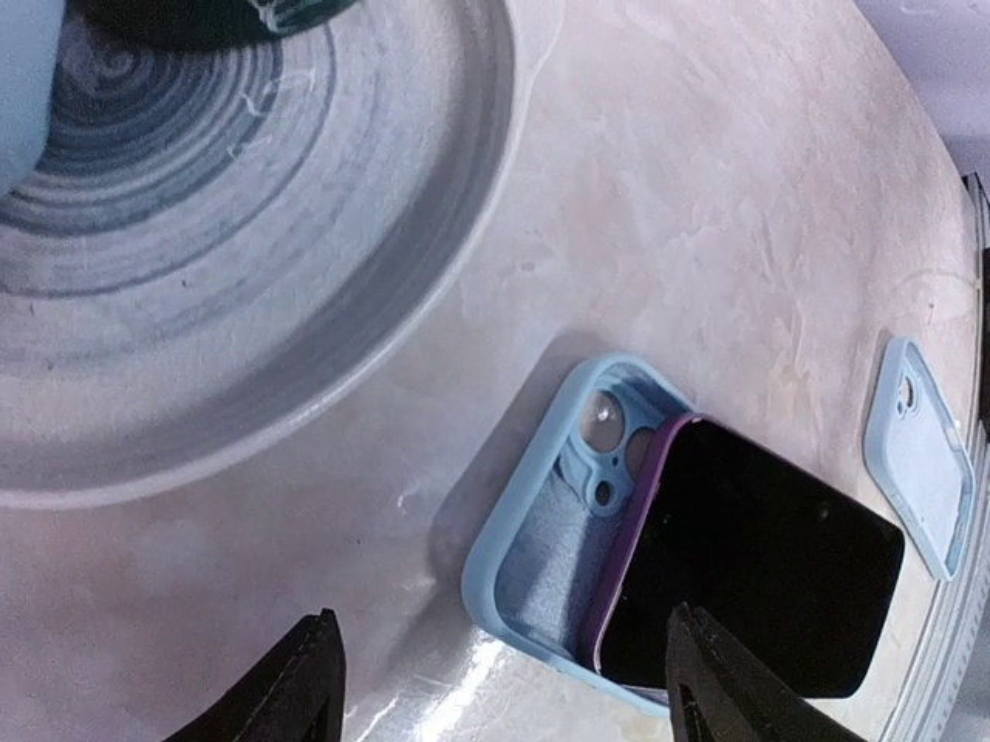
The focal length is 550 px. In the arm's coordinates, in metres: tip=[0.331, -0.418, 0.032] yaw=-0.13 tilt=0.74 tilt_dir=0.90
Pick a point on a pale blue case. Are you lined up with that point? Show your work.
Pale blue case: pixel (537, 555)
Where the gripper would land if lowered straight down: (469, 619)
Offset right in the image ~ 0.018 m
Offset up in the image ~ 0.012 m
Image right, in the arm's axes = (cos(yaw), sin(yaw)) = (cos(-0.13), sin(-0.13)) = (0.992, -0.130)
Image up, in the arm's axes = (-sin(yaw), cos(yaw)) = (0.130, 0.992)
Move = offset right * image right + offset up * image up = 0.018 * (0.992, -0.130) + 0.012 * (0.130, 0.992) = (0.019, 0.010) m
New position = tip + move = (0.331, -0.418) + (0.019, 0.010) = (0.350, -0.408) m
Distance to move = sqrt(0.019**2 + 0.010**2) = 0.021 m
Lined up (within 0.02 m)? 0.021 >= 0.02, so no
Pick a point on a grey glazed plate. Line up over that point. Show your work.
Grey glazed plate: pixel (238, 223)
Where the gripper would land if lowered straight down: (469, 619)
Offset right in the image ~ -0.050 m
Offset up in the image ~ 0.081 m
Image right, in the arm's axes = (cos(yaw), sin(yaw)) = (cos(-0.13), sin(-0.13)) = (0.992, -0.130)
Image up, in the arm's axes = (-sin(yaw), cos(yaw)) = (0.130, 0.992)
Move = offset right * image right + offset up * image up = -0.050 * (0.992, -0.130) + 0.081 * (0.130, 0.992) = (-0.039, 0.087) m
New position = tip + move = (0.331, -0.418) + (-0.039, 0.087) = (0.292, -0.331) m
Distance to move = sqrt((-0.039)**2 + 0.087**2) = 0.095 m
Lined up to begin with (within 0.02 m)? 0.095 >= 0.02, so no
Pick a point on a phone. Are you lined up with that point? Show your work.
Phone: pixel (733, 534)
Where the gripper would land if lowered straight down: (469, 619)
Offset right in the image ~ 0.074 m
Offset up in the image ~ 0.012 m
Image right, in the arm's axes = (cos(yaw), sin(yaw)) = (cos(-0.13), sin(-0.13)) = (0.992, -0.130)
Image up, in the arm's axes = (-sin(yaw), cos(yaw)) = (0.130, 0.992)
Move = offset right * image right + offset up * image up = 0.074 * (0.992, -0.130) + 0.012 * (0.130, 0.992) = (0.075, 0.002) m
New position = tip + move = (0.331, -0.418) + (0.075, 0.002) = (0.406, -0.416) m
Distance to move = sqrt(0.075**2 + 0.002**2) = 0.075 m
Lined up (within 0.02 m)? 0.075 >= 0.02, so no
